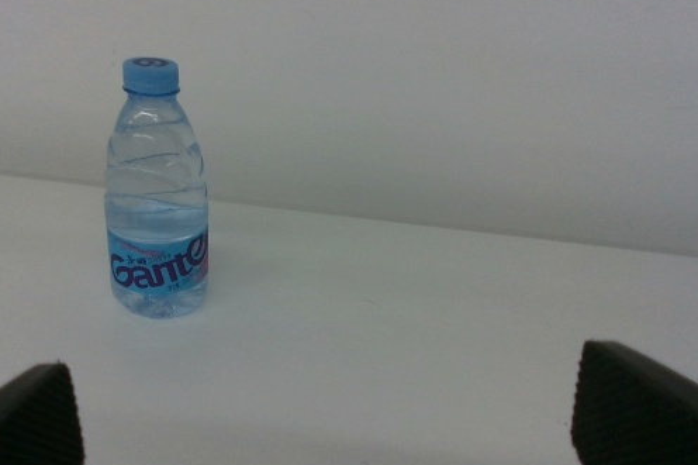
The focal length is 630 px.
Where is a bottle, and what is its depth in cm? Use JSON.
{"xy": [155, 199], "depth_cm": 38.4}
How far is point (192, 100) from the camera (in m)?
0.61
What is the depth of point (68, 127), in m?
0.64
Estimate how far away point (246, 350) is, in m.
0.42
